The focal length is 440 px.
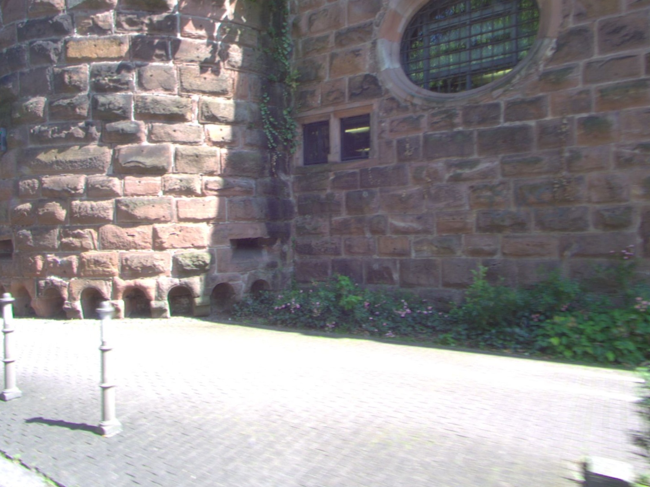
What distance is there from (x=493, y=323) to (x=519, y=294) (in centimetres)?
104

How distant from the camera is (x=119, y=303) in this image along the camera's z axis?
7398 mm

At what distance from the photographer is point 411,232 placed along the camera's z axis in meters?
7.45

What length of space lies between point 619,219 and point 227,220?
5995 mm

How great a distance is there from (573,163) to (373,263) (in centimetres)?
341

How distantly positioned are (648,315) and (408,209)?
143 inches

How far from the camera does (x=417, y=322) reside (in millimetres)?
6469

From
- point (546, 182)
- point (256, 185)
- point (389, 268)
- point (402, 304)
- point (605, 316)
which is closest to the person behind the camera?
point (605, 316)

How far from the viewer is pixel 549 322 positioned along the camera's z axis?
18.0 ft

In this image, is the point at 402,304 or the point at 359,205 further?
the point at 359,205

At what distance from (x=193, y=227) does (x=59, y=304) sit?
2.82m

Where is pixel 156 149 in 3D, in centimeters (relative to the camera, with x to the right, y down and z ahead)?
(-280, -151, 743)

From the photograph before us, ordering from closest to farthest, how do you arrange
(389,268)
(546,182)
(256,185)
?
(546,182)
(389,268)
(256,185)

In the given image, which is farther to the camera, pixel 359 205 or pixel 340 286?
pixel 359 205

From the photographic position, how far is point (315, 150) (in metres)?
8.75

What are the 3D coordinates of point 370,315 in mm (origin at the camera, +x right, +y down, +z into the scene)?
(708, 1076, 6810)

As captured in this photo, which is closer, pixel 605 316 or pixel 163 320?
pixel 605 316

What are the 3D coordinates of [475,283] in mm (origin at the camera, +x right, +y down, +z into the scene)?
(2357, 605, 6895)

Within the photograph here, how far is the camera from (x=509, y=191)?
6.64 m

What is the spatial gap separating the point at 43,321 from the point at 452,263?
6.76 m

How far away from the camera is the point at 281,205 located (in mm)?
8459

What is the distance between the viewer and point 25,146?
7678mm

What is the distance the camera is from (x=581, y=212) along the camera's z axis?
612 centimetres
